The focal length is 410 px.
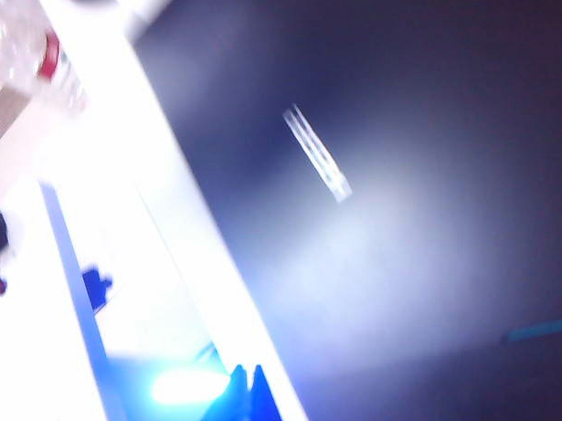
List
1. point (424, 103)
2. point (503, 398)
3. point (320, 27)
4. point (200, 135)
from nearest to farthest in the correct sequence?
point (503, 398)
point (424, 103)
point (320, 27)
point (200, 135)

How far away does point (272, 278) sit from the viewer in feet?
0.709

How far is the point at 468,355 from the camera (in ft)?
0.539

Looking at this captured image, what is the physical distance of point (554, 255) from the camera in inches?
6.06

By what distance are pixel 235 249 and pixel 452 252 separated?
11.4 cm

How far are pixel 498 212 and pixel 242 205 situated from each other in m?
0.128

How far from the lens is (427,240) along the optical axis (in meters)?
0.178

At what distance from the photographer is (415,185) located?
184 millimetres

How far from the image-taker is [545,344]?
15.2cm

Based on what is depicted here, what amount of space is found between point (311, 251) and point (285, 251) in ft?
0.049

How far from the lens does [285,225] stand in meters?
0.217

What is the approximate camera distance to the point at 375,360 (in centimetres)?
18.2

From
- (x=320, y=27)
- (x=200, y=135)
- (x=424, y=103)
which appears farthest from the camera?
(x=200, y=135)

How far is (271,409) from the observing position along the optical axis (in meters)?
0.081

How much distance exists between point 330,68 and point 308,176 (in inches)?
2.25

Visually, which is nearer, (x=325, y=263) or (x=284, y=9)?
(x=325, y=263)

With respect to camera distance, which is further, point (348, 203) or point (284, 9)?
point (284, 9)

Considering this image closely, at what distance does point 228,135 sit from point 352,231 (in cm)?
9.9

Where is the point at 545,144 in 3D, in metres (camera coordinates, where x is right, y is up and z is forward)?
(0.102, 0.025, 0.160)

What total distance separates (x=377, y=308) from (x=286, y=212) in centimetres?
6.7

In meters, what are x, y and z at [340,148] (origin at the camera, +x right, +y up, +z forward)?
(0.030, 0.031, 0.206)

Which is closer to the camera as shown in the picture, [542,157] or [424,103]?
[542,157]

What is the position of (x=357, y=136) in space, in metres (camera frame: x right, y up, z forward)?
(0.037, 0.036, 0.202)
